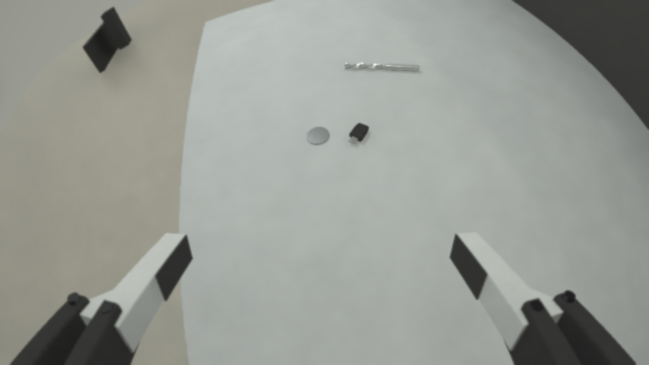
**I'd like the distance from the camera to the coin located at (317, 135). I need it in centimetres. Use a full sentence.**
Measured from the camera, the coin located at (317, 135) is 29.5 cm away.

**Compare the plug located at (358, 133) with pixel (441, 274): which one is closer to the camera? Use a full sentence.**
From the camera's viewpoint, the closer of the plug located at (358, 133) and pixel (441, 274) is pixel (441, 274).

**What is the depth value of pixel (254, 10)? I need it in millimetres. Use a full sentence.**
In camera coordinates, pixel (254, 10) has a depth of 514 mm.

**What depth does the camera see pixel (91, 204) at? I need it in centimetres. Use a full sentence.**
From the lens, pixel (91, 204) is about 113.3 cm away.

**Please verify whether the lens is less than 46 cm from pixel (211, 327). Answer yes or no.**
yes

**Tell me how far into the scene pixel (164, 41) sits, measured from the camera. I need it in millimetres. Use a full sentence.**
Seen from the camera, pixel (164, 41) lies at a depth of 2003 mm.

